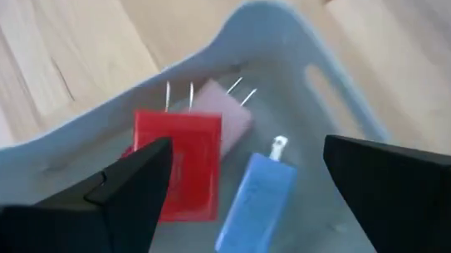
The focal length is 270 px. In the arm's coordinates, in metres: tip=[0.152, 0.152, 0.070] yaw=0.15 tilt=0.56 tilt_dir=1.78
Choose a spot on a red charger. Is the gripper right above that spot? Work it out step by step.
Red charger: at (193, 129)
Going straight down, the gripper lands at: (246, 152)
Error right in the picture ≈ -0.028 m
Error up in the picture ≈ 0.010 m
Picture right, in the arm's axes = (cos(yaw), sin(yaw)) = (cos(0.15), sin(0.15)) = (0.989, 0.149)
Picture up, in the arm's axes = (-sin(yaw), cos(yaw)) = (-0.149, 0.989)
Move = error right · picture right + error up · picture up = -0.028 · (0.989, 0.149) + 0.010 · (-0.149, 0.989) = (-0.029, 0.006) m
Goal = tip + move = (0.152, 0.152) + (-0.029, 0.006) = (0.123, 0.158) m
Length of the move = √((-0.029)² + 0.006²) = 0.030 m
Lined up (within 0.02 m)? 0.030 ≥ 0.02, so no
